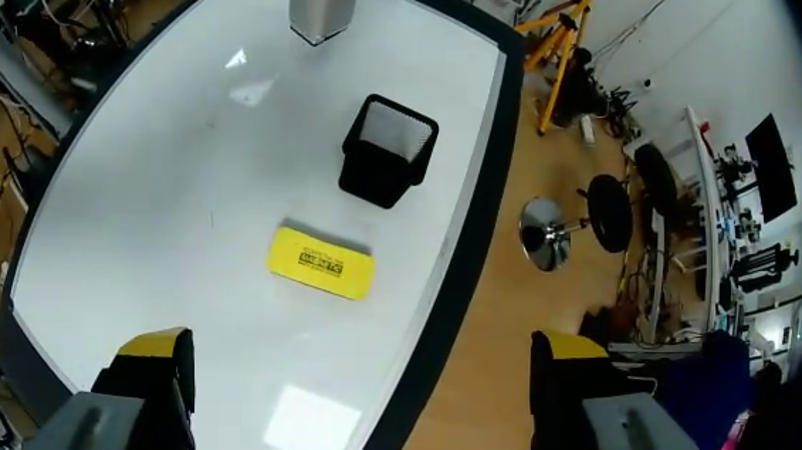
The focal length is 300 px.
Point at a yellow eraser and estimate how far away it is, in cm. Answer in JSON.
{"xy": [324, 266], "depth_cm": 30.2}
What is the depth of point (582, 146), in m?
1.575
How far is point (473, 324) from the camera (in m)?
1.130
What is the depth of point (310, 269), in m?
0.299
